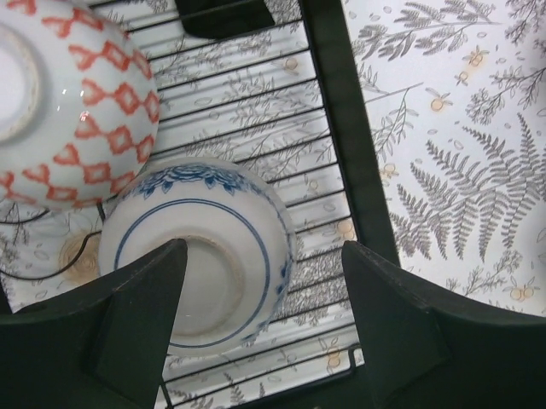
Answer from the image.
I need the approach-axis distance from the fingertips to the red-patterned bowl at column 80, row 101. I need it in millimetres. 48 millimetres
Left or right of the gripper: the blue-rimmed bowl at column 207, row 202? left
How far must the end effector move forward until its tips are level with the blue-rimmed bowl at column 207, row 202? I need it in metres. 0.012 metres
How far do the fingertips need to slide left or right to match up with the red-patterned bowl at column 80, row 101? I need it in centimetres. left: 8.2 centimetres
